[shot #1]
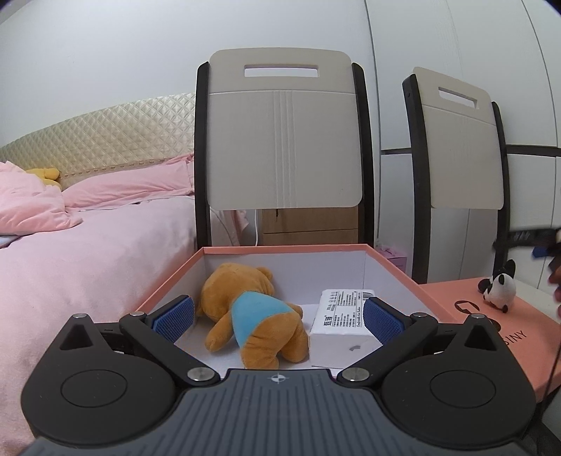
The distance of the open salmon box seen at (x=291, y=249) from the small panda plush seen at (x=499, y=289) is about 36.4 cm.
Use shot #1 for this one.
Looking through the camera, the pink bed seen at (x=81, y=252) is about 24.2 cm away.
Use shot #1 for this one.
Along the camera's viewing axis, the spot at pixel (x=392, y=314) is 10.6 cm out.
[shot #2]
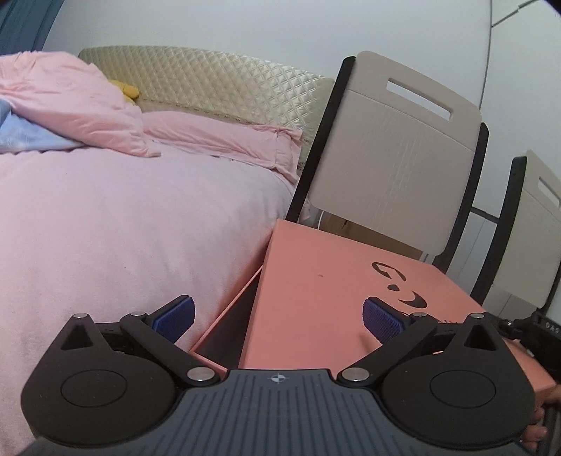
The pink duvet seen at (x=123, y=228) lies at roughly 16.7 cm from the camera.
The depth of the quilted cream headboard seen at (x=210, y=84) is 107.2 cm.
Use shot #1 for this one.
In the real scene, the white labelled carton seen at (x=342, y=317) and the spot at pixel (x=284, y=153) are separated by 29.2 cm, point to point.
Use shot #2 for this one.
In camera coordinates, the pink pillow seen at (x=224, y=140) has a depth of 81.2 cm.
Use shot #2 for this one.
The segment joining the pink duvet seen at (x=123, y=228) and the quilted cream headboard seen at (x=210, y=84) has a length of 116.9 cm.
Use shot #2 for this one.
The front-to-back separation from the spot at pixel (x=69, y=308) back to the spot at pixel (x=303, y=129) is 102.0 cm.
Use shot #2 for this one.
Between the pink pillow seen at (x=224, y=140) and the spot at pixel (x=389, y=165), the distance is 57.2 cm.
